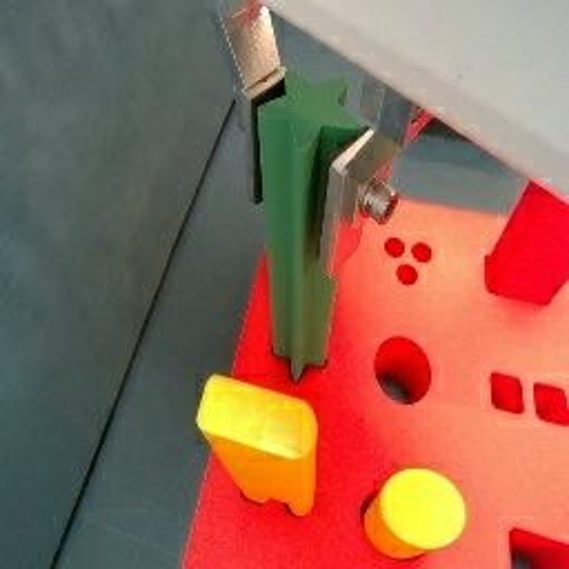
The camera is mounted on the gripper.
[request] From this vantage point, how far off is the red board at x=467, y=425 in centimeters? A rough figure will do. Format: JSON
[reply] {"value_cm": 21}
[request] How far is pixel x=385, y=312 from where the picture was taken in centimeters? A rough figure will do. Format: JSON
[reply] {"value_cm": 24}
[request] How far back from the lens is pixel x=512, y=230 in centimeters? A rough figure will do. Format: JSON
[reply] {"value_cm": 22}
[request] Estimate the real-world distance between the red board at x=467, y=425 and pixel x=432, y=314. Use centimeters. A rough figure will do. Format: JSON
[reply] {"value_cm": 6}
